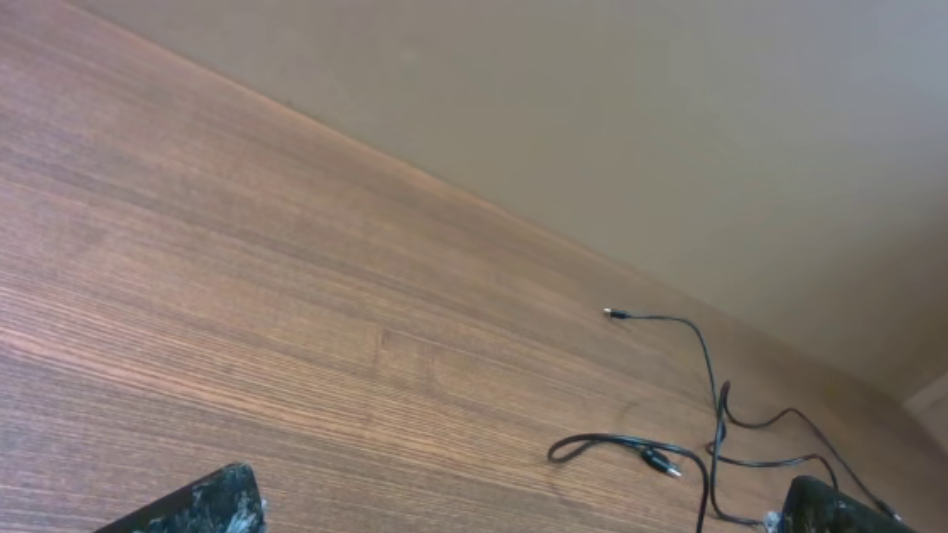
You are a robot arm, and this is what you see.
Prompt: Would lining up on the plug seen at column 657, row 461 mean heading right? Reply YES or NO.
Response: YES

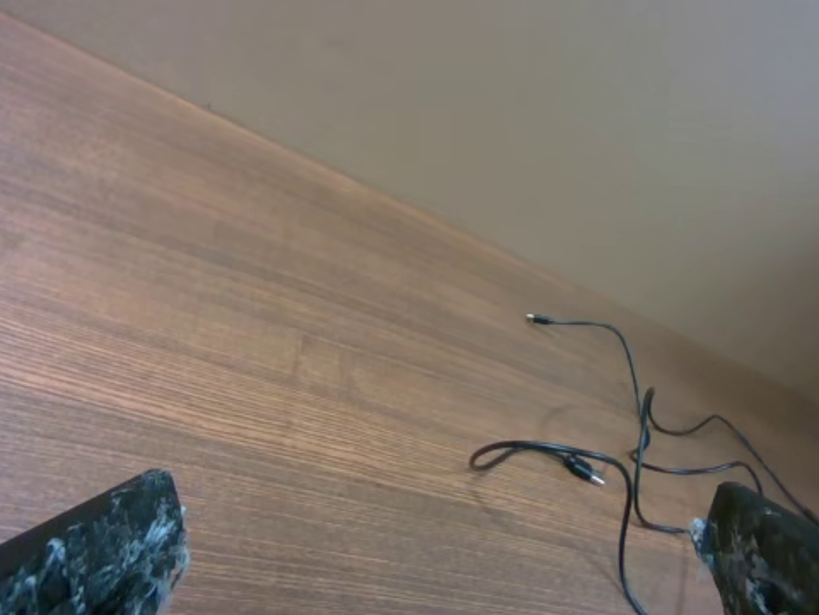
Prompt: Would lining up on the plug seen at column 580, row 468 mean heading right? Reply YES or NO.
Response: YES

